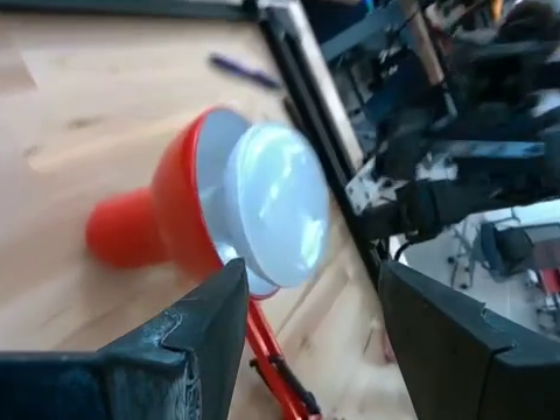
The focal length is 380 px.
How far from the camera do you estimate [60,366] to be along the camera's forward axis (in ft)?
0.115

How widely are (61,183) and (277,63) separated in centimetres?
39.3

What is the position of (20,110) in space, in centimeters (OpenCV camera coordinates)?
(-18.5, -7.1, 27.0)

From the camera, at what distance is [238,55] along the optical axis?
0.501 meters

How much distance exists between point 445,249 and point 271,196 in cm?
390.3

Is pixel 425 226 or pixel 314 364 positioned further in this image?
pixel 425 226

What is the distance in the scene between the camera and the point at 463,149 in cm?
29.7

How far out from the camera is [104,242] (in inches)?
10.69

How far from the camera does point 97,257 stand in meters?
0.284

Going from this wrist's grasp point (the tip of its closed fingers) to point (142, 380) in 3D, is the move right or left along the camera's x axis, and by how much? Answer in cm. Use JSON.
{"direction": "left", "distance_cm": 2.7}

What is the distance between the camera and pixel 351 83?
2.757m

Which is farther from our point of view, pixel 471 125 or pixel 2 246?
pixel 471 125

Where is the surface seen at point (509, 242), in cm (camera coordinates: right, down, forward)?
(223.5, 31.3, 363.3)

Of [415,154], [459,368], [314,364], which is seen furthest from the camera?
[314,364]

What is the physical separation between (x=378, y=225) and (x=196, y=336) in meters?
0.564

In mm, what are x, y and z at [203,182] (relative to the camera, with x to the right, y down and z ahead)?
(-37, -13, 182)

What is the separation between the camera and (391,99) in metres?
2.355

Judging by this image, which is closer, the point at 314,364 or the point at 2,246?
the point at 2,246

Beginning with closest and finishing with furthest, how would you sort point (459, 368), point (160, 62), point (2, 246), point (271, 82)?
point (459, 368) < point (2, 246) < point (160, 62) < point (271, 82)

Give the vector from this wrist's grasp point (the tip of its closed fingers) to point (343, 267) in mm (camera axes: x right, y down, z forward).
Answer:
(86, 69, 469)

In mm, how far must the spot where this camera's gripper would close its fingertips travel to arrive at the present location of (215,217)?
81

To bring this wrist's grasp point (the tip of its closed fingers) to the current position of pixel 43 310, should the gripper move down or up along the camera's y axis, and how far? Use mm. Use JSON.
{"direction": "down", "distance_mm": 47}

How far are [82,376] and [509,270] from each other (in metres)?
4.311

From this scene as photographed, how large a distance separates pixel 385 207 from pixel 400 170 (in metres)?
0.289

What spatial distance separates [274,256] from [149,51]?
11.65 inches

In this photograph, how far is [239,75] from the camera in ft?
1.614

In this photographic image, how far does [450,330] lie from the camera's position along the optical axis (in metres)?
0.068
